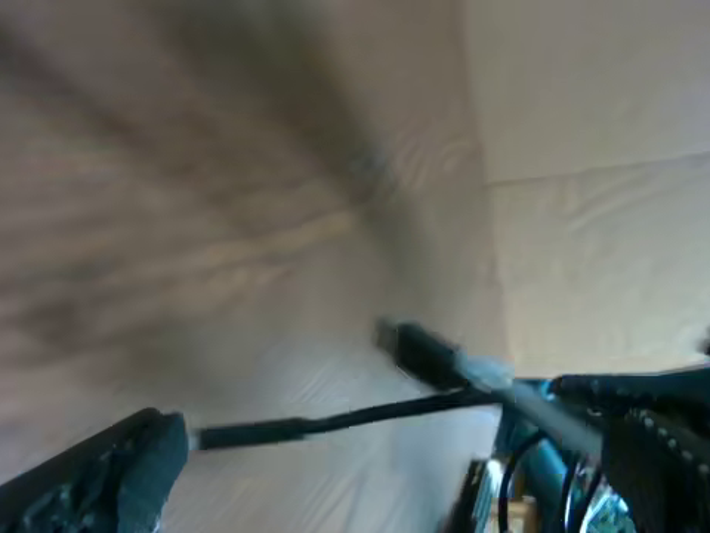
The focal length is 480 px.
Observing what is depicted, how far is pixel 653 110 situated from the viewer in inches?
28.51

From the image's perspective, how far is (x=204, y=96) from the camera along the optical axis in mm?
264

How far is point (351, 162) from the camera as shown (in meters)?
0.408

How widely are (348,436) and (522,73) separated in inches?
27.14

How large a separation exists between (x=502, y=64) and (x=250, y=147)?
0.659 m

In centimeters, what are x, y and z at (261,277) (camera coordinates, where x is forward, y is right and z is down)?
(29.4, -5.5, 0.7)

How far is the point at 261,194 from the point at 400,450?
0.282 meters

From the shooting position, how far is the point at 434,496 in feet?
1.708

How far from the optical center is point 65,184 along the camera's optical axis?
19.5 centimetres

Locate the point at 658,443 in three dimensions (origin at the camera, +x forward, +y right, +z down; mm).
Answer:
(80, 54, 31)

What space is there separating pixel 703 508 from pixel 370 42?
0.470 m

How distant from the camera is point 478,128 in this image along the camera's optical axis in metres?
0.854

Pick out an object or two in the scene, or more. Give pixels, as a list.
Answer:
- thin black lead (352, 419)

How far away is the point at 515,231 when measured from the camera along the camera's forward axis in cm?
88.7

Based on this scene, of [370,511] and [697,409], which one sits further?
[370,511]

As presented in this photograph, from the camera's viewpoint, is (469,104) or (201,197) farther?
(469,104)

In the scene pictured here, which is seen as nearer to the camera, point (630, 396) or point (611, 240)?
point (630, 396)

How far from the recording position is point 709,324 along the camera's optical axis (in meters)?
0.788
